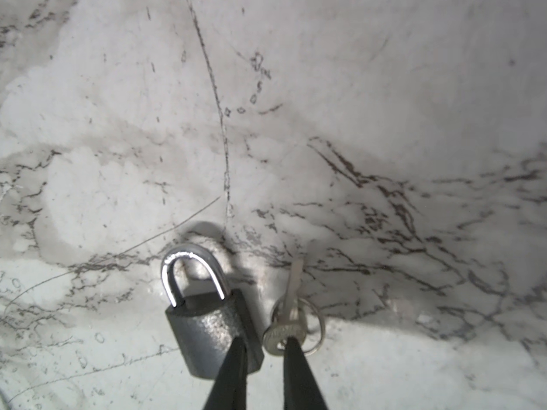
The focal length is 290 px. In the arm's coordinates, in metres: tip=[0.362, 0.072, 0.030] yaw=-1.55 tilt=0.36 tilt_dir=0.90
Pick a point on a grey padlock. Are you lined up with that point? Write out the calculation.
Grey padlock: at (210, 331)
Where the gripper would land: (270, 336)
Gap right in the picture ≈ -0.022 m
Gap up in the picture ≈ -0.002 m
Picture right, in the arm's axes = (cos(yaw), sin(yaw)) = (cos(-1.55), sin(-1.55)) = (0.021, -1.000)
Picture up, in the arm's axes = (-sin(yaw), cos(yaw)) = (1.000, 0.021)
Move = gap right × picture right + gap up × picture up = -0.022 × (0.021, -1.000) + (-0.002) × (1.000, 0.021) = (-0.002, 0.022) m
New position = tip + move = (0.362, 0.072) + (-0.002, 0.022) = (0.360, 0.094) m
Distance to move = √((-0.002)² + 0.022²) = 0.022 m
Lined up (within 0.02 m)? 0.022 ≥ 0.02, so no
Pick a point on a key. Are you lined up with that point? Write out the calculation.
Key: at (292, 295)
Where the gripper would land: (270, 336)
Gap right in the picture ≈ 0.006 m
Gap up in the picture ≈ 0.013 m
Picture right, in the arm's axes = (cos(yaw), sin(yaw)) = (cos(-1.55), sin(-1.55)) = (0.021, -1.000)
Picture up, in the arm's axes = (-sin(yaw), cos(yaw)) = (1.000, 0.021)
Move = gap right × picture right + gap up × picture up = 0.006 × (0.021, -1.000) + 0.013 × (1.000, 0.021) = (0.013, -0.006) m
New position = tip + move = (0.362, 0.072) + (0.013, -0.006) = (0.375, 0.066) m
Distance to move = √(0.013² + (-0.006)²) = 0.014 m
Lined up (within 0.02 m)? 0.014 < 0.02, so yes
